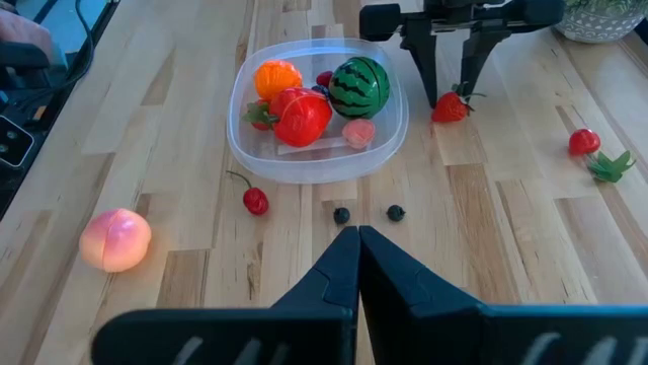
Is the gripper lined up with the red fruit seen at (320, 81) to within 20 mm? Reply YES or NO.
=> NO.
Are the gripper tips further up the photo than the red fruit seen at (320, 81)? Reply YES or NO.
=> NO.
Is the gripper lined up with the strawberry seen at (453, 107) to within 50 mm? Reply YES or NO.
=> NO.
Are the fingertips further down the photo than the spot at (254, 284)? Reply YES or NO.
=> NO.
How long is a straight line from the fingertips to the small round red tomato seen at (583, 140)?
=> Distance is 31.9 cm.
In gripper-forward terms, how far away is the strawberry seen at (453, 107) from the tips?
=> Approximately 25.0 cm.
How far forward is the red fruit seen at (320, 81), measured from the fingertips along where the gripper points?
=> Roughly 28.8 cm ahead of the tips.
